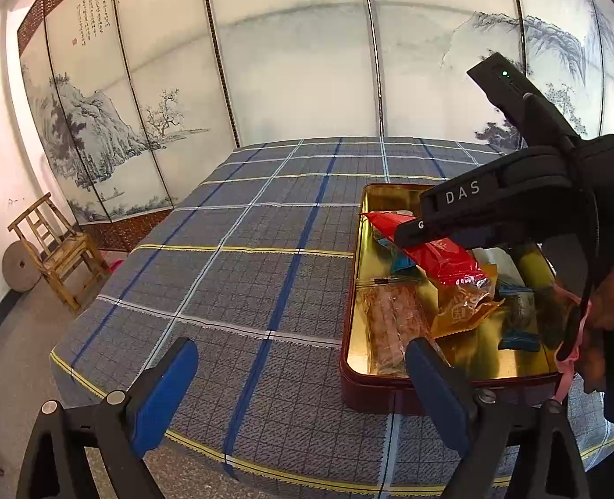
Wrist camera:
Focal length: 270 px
Q1. Less than 170 mm between the lens and the plaid tablecloth at (238, 282)?
A1. no

Q2. i need the depth for the spot at (526, 292)
Reply in plain English.
A2. Somewhere near 178 mm.

Q3. For my depth test, please say which of the spot at (201, 438) and the spot at (368, 50) is the farther object. Reply in plain English.
A3. The spot at (368, 50) is farther.

